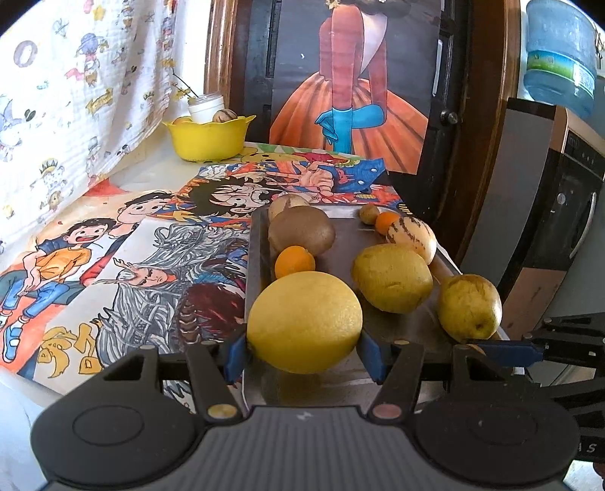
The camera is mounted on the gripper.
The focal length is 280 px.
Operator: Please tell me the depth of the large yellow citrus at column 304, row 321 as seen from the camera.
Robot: ~12.0 cm.
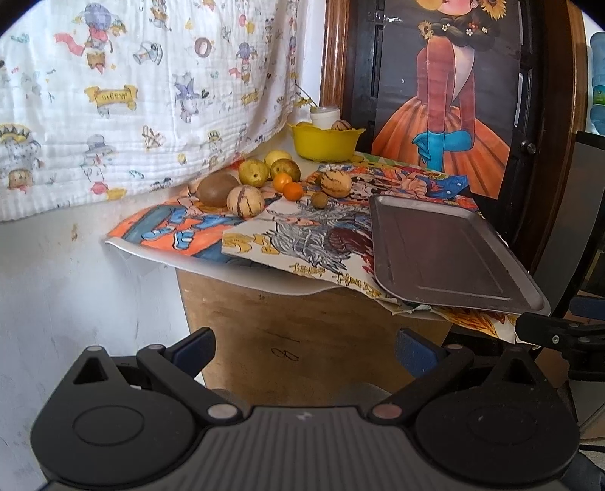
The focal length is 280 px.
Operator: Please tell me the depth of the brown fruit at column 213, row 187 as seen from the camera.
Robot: ~36.7 cm.
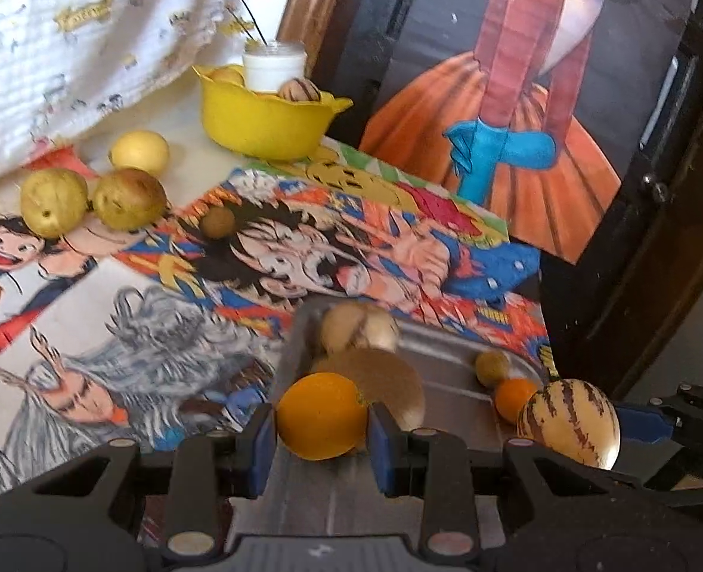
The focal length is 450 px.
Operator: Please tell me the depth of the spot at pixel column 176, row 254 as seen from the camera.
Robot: ~32.4 cm.
